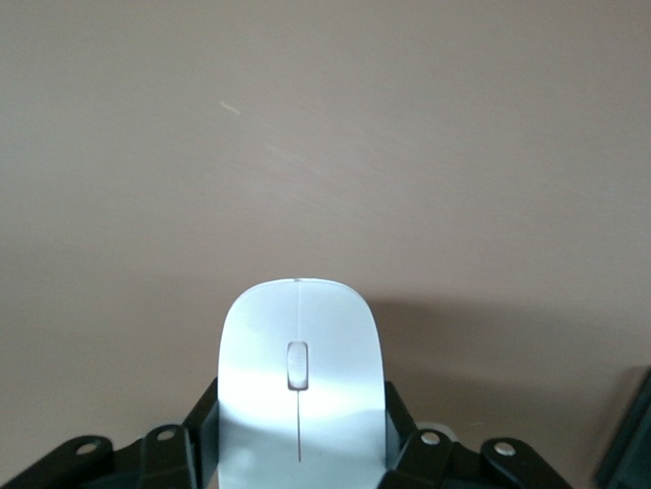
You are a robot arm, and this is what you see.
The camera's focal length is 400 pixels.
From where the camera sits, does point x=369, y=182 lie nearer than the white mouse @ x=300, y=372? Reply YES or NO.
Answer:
NO
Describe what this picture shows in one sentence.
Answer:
A white computer mouse sits between the black fingers of a gripper, in front of a plain beige surface with a soft shadow on it.
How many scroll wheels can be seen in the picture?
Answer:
There is one scroll wheel.
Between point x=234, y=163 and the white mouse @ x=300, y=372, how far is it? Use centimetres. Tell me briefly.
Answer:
It's about 16.2 centimeters.
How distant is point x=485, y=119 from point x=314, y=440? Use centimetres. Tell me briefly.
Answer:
It comes to 20.4 centimeters.
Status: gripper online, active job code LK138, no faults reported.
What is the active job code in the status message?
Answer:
Job code LK138
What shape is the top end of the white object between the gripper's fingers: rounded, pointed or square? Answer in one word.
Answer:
Rounded
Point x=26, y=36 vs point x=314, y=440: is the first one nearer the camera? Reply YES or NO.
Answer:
NO
